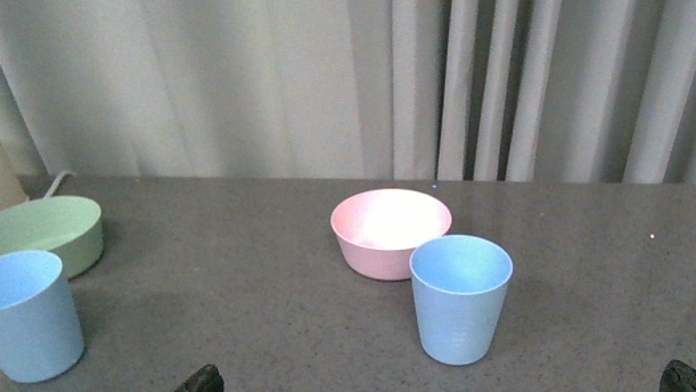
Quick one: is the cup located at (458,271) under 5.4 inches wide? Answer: Yes
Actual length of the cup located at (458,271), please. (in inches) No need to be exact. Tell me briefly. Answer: 4 inches.
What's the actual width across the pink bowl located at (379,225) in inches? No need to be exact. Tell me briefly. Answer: I'd say 4 inches.
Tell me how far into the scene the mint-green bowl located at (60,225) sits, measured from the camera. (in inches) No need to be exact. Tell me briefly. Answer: The camera is 23 inches from the mint-green bowl located at (60,225).
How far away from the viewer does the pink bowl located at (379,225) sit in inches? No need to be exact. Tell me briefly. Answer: Estimated at 23 inches.
